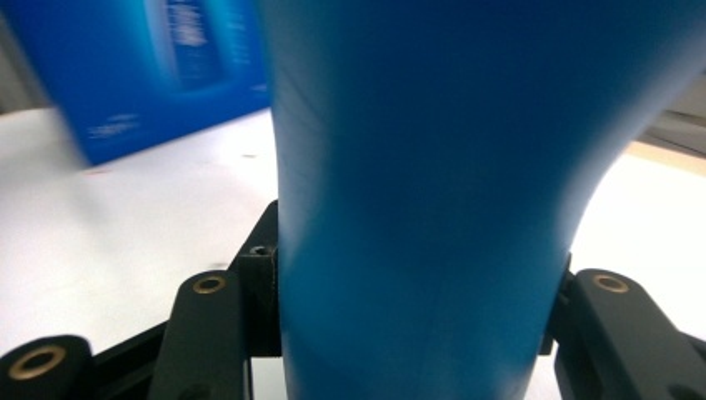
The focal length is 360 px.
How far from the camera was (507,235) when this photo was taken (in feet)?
0.18

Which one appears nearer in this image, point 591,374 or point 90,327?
point 591,374

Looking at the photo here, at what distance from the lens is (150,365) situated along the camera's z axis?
0.07 meters

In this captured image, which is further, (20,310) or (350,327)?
(20,310)

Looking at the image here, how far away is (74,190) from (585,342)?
1.212 feet

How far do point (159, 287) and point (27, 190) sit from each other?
191 millimetres

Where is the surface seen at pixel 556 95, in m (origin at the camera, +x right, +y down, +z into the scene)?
(0.025, -0.013, 0.044)

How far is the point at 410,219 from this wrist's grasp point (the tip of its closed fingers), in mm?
59

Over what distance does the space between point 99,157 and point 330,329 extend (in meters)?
0.36

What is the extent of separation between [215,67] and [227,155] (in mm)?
99

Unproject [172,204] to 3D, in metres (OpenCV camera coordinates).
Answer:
(-0.144, 0.004, 0.289)

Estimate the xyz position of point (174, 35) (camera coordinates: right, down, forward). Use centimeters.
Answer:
(-16.6, -15.3, 33.6)

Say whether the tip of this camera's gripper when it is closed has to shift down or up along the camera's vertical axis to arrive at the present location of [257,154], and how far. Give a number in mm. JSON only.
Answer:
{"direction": "up", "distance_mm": 51}

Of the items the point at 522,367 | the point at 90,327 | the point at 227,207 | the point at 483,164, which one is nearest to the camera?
the point at 483,164

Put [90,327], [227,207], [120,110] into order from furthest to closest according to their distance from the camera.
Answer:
1. [120,110]
2. [227,207]
3. [90,327]

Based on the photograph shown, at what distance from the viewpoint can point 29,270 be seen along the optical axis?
0.760ft

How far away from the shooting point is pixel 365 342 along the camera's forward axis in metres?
0.07

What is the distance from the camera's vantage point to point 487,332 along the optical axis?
64 millimetres

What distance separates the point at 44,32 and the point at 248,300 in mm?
327

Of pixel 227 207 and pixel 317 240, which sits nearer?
pixel 317 240

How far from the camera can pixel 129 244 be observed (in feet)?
0.82

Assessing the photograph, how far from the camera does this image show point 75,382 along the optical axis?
2.02 inches

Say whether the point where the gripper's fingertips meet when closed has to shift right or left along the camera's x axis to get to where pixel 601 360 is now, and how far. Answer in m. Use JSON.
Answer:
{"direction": "right", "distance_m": 0.031}

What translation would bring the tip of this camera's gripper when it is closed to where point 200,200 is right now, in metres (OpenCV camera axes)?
(-0.131, -0.005, 0.179)

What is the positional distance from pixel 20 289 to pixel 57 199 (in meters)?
0.10

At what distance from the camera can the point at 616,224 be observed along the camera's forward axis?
264mm

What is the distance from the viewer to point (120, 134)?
13.35 inches
